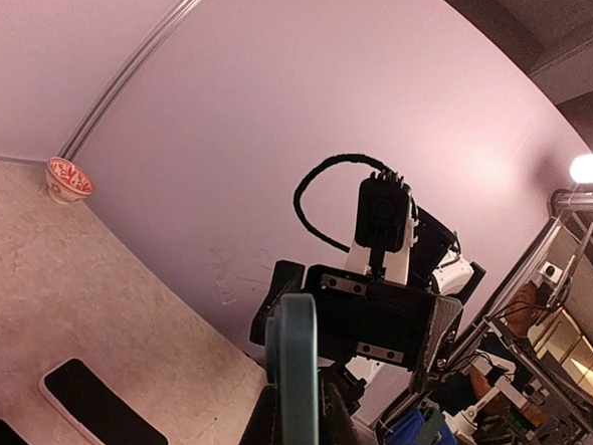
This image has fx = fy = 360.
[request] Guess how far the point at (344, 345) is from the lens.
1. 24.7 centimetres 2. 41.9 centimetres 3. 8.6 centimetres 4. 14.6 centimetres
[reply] 1.
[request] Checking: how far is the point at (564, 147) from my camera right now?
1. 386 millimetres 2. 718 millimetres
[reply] 2.
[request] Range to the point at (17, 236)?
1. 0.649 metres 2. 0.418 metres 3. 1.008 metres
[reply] 2.
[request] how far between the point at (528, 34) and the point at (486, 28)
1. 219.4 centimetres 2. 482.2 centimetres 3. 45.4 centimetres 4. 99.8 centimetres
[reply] 3.
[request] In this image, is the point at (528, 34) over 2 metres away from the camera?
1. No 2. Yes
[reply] 2.
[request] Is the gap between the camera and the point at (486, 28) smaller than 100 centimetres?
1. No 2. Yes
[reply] 1.
